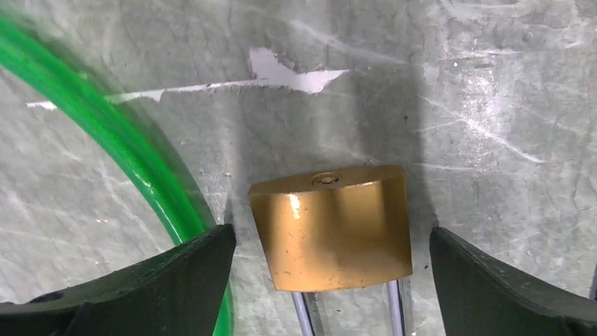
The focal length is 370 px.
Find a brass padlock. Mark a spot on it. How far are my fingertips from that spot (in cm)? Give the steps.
Where the fingertips would meet: pixel (331, 233), depth ~ 14.9 cm
Brass padlock: pixel (330, 215), depth ~ 12.9 cm
Forward = object depth - fingertip depth = 12.9 - 14.9 = -2.0 cm
Right of the fingertips ~ 0.1 cm
Down from the fingertips ~ -0.9 cm
Straight-line distance = sqrt(forward**2 + right**2 + down**2) = sqrt((-2.0)**2 + 0.1**2 + (-0.9)**2) = 2.2 cm
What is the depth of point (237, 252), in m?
0.157
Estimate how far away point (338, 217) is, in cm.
13.0
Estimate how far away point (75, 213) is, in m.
0.149
